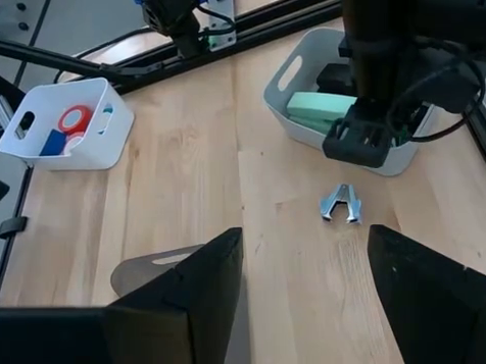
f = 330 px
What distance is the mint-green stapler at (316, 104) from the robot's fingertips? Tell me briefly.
Looks like 34.6 cm.

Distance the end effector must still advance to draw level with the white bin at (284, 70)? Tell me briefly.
About 36.3 cm, forward only.

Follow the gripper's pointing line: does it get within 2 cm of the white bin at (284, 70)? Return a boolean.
False

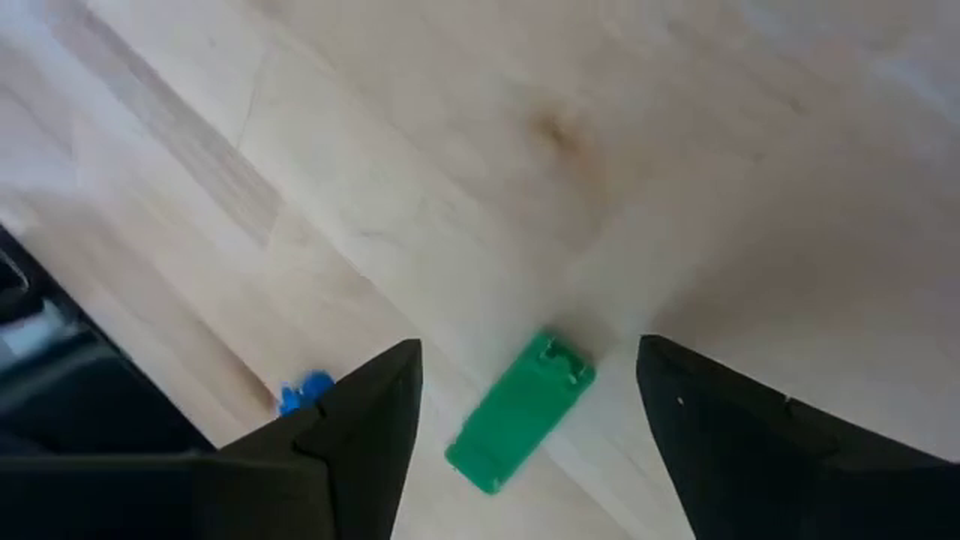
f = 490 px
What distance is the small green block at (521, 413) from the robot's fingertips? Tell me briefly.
Looks like 1.7 cm.

